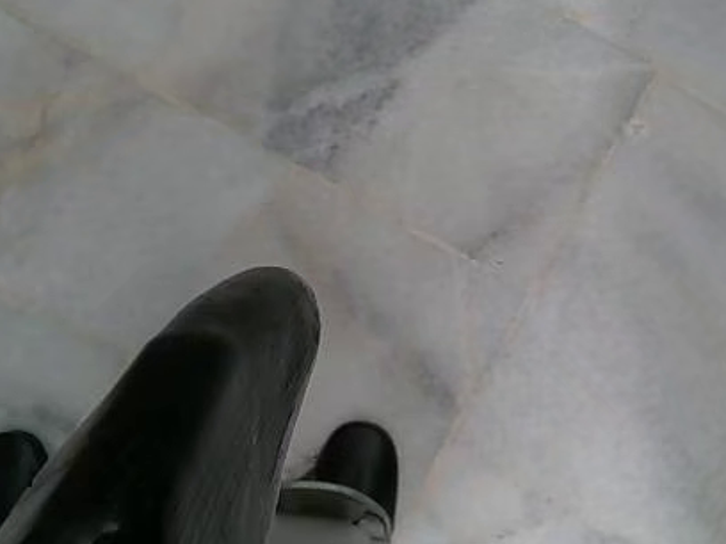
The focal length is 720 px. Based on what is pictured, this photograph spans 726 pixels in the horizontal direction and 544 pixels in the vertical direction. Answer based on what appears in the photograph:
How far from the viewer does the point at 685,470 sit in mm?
611

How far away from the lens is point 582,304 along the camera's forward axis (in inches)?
24.94

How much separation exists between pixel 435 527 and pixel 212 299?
583 millimetres

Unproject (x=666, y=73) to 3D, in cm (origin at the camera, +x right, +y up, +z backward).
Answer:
(28.4, 18.5, -64.9)

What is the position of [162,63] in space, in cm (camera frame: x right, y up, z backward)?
(-18.4, 19.4, -69.1)

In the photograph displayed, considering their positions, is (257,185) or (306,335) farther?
(257,185)

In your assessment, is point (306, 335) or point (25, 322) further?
point (25, 322)

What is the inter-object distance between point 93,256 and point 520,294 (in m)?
0.387

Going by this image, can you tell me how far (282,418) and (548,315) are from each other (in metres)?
0.576

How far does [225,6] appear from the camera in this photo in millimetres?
692

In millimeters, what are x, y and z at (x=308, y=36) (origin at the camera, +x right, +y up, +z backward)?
(-49, 219, -682)

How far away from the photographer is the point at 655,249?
0.633m

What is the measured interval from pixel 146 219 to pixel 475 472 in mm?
373

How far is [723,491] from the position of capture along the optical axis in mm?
607

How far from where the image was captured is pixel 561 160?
64.9 cm

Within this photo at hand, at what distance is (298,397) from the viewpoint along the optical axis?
96mm

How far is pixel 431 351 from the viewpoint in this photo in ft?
2.101

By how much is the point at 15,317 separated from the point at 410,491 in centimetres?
38.6

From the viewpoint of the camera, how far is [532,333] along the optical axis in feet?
2.082

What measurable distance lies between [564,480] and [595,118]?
331 mm

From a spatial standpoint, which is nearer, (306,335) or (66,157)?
(306,335)
